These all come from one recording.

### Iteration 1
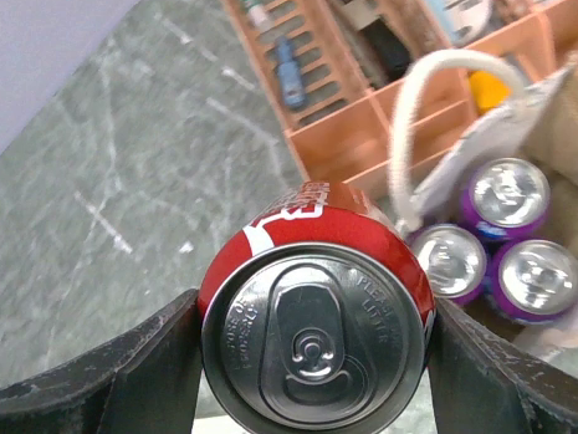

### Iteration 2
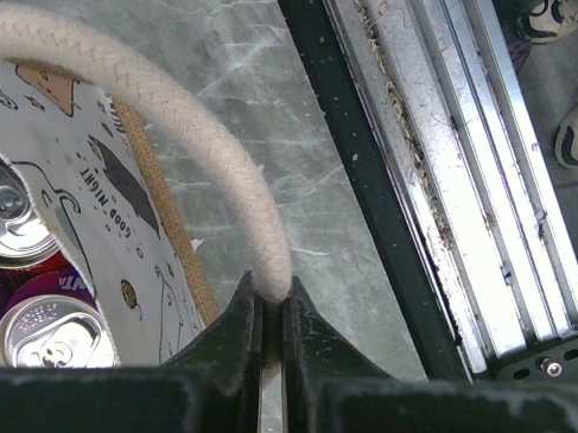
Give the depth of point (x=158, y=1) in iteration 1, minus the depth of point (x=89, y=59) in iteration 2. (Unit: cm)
53 cm
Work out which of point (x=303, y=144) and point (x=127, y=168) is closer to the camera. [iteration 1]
point (x=303, y=144)
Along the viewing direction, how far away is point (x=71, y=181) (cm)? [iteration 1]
about 59 cm
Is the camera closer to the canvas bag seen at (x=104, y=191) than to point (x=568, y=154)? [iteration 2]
yes
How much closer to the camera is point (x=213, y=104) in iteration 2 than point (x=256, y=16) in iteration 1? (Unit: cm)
26 cm
